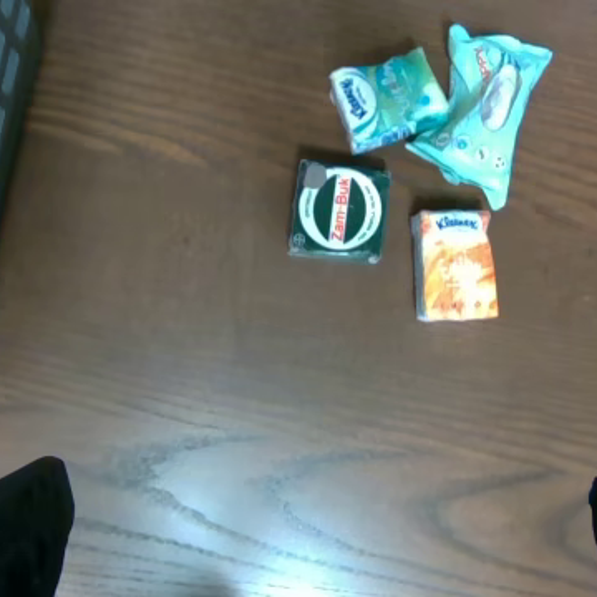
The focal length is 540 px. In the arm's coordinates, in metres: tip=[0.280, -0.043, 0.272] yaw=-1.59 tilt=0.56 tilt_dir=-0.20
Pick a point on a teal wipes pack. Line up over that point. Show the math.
Teal wipes pack: pixel (498, 65)
Where the gripper would land: (280, 385)
Offset right in the image ≈ 0.141 m
Offset up in the image ≈ 0.219 m
Image right, in the arm's axes = (cos(yaw), sin(yaw)) = (cos(-1.59), sin(-1.59)) = (-0.019, -1.000)
Image up, in the arm's axes = (-sin(yaw), cos(yaw)) = (1.000, -0.019)
Move = offset right × image right + offset up × image up = 0.141 × (-0.019, -1.000) + 0.219 × (1.000, -0.019) = (0.216, -0.145) m
Target = tip + move = (0.280, -0.043) + (0.216, -0.145) = (0.496, -0.188) m
Distance to move = √(0.216² + (-0.145)²) = 0.260 m
Lined up already (within 0.02 m)? 0.260 ≥ 0.02, so no
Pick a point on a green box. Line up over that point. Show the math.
Green box: pixel (344, 191)
Where the gripper would land: (280, 385)
Offset right in the image ≈ 0.038 m
Offset up in the image ≈ 0.132 m
Image right, in the arm's axes = (cos(yaw), sin(yaw)) = (cos(-1.59), sin(-1.59)) = (-0.019, -1.000)
Image up, in the arm's axes = (-sin(yaw), cos(yaw)) = (1.000, -0.019)
Move = offset right × image right + offset up × image up = 0.038 × (-0.019, -1.000) + 0.132 × (1.000, -0.019) = (0.131, -0.041) m
Target = tip + move = (0.280, -0.043) + (0.131, -0.041) = (0.411, -0.084) m
Distance to move = √(0.131² + (-0.041)²) = 0.137 m
Lined up already (within 0.02 m)? 0.137 ≥ 0.02, so no
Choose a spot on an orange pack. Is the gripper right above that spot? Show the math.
Orange pack: pixel (453, 254)
Where the gripper would land: (280, 385)
Offset right in the image ≈ 0.110 m
Offset up in the image ≈ 0.089 m
Image right, in the arm's axes = (cos(yaw), sin(yaw)) = (cos(-1.59), sin(-1.59)) = (-0.019, -1.000)
Image up, in the arm's axes = (-sin(yaw), cos(yaw)) = (1.000, -0.019)
Move = offset right × image right + offset up × image up = 0.110 × (-0.019, -1.000) + 0.089 × (1.000, -0.019) = (0.087, -0.112) m
Target = tip + move = (0.280, -0.043) + (0.087, -0.112) = (0.367, -0.155) m
Distance to move = √(0.087² + (-0.112)²) = 0.142 m
Lined up (within 0.02 m)? 0.142 ≥ 0.02, so no
